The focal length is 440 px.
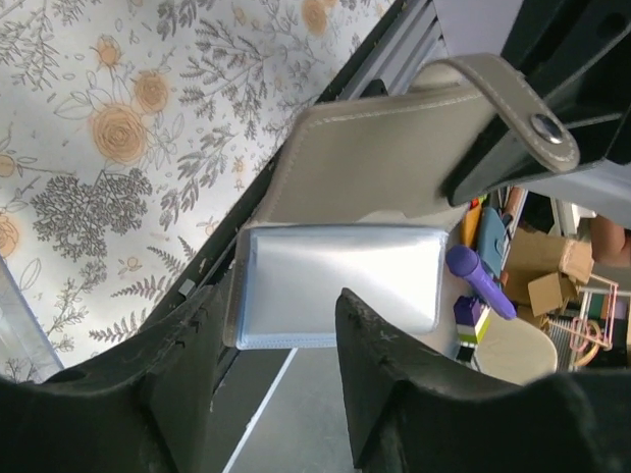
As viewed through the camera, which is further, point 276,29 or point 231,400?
point 276,29

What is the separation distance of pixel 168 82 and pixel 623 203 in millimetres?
419

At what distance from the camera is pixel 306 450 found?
1.542 ft

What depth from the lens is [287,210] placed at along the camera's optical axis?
0.160 m

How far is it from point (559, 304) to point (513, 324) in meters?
1.790

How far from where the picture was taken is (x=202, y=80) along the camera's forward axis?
1.148ft

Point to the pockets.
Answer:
(343, 281)

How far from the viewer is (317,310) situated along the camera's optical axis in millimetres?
176

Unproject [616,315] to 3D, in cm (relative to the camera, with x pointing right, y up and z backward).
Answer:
(247.9, -65.6, -378.7)

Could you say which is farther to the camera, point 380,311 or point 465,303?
point 465,303

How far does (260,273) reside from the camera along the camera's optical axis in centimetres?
16.9

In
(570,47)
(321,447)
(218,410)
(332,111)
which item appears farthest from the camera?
(321,447)

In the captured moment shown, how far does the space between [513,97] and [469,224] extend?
0.665 meters

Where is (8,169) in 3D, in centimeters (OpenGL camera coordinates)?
(-18.1, 3.9, -24.4)

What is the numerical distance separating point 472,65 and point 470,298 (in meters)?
0.701

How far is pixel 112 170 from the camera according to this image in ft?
0.966

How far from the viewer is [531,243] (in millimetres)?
3176

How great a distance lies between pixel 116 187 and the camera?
296 mm
